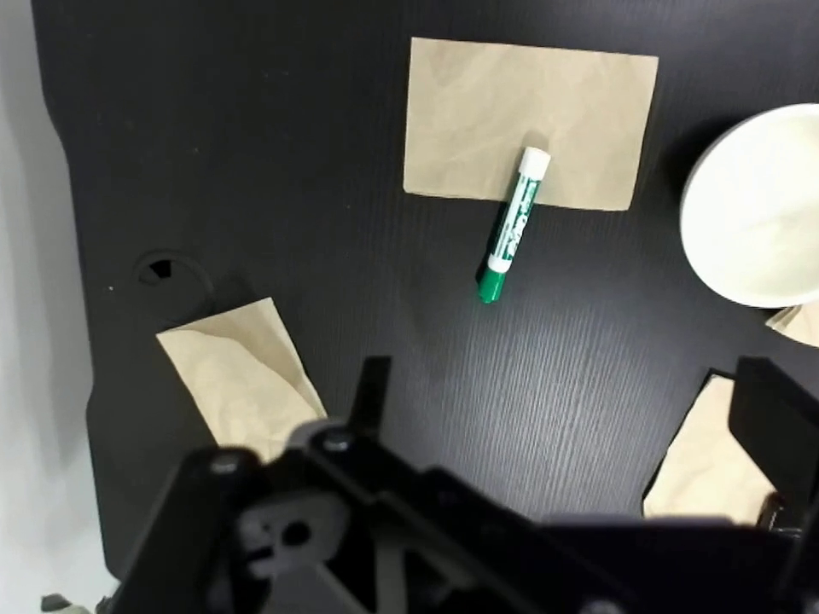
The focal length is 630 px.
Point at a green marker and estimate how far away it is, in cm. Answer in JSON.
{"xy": [535, 159], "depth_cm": 43.1}
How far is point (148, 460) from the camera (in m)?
0.576
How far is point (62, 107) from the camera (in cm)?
45.2
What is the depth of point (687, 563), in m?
0.087
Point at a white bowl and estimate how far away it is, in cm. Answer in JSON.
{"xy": [792, 188], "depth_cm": 44.0}
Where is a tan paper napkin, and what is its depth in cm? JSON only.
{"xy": [231, 352], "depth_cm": 51.7}
